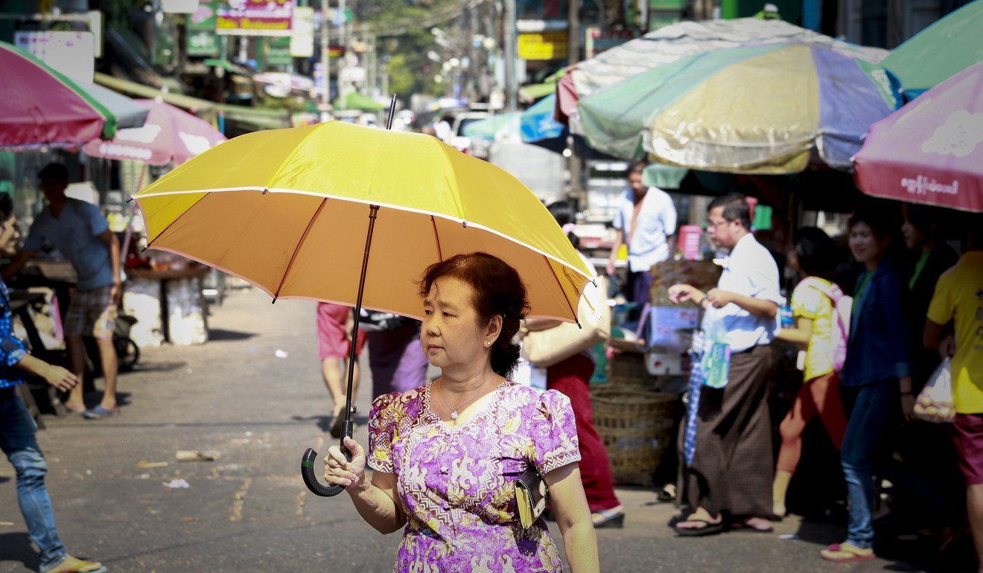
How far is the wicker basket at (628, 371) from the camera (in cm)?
889.8
